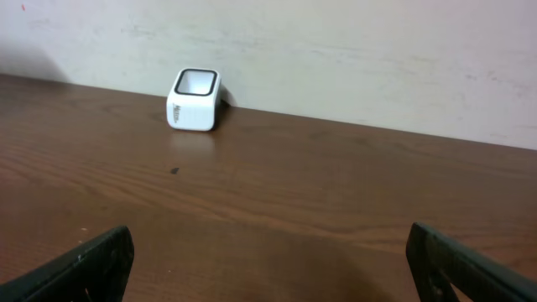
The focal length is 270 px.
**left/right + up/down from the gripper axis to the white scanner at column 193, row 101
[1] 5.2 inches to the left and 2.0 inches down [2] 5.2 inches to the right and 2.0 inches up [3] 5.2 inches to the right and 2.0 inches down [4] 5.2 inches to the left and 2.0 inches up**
[1] 5.2 inches to the left and 2.0 inches down

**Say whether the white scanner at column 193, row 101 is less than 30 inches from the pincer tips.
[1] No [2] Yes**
[2] Yes

